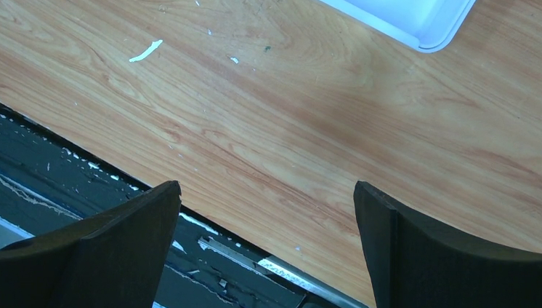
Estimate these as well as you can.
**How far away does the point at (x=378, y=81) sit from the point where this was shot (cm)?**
20.9 centimetres

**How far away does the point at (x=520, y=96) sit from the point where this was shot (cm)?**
19.3 centimetres

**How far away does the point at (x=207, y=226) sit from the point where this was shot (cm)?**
28.6 centimetres

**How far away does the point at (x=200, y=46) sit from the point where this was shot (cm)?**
22.8 centimetres

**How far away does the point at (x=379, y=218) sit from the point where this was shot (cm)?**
11.2 centimetres

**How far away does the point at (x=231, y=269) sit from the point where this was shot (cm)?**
29.6 centimetres

